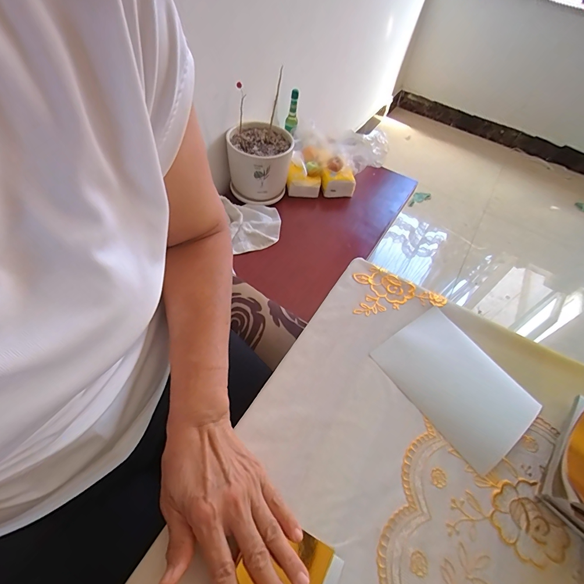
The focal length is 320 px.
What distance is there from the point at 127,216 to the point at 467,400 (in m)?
0.41

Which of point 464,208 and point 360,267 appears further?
point 464,208

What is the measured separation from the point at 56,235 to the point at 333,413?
1.017 ft

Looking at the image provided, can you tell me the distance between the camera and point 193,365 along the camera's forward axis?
325mm

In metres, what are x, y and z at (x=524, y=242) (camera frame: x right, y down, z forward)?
(0.930, -0.197, 1.297)

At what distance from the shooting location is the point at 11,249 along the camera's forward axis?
0.566 feet

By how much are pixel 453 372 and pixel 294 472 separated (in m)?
0.23

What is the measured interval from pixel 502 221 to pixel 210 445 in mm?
1456

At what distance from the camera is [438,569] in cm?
29.4

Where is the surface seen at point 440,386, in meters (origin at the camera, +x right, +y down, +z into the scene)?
(0.183, 0.117, 0.401)

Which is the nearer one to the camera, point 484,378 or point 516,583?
point 516,583

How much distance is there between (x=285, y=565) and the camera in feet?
0.91

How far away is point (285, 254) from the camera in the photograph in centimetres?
81.0

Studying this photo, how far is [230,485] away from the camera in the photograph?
11.18 inches

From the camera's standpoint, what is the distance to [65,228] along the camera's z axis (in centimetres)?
18.6

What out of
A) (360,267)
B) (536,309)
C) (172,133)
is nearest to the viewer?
(172,133)

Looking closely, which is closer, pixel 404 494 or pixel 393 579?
pixel 393 579

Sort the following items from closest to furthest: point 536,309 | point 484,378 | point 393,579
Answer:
1. point 393,579
2. point 484,378
3. point 536,309

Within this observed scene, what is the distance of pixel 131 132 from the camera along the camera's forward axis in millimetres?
197

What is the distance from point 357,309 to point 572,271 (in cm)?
148.9

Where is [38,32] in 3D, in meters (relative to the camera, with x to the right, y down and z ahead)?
(-0.114, -0.117, 0.146)

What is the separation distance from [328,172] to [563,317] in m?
2.27

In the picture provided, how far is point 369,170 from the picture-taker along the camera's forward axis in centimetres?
104.9
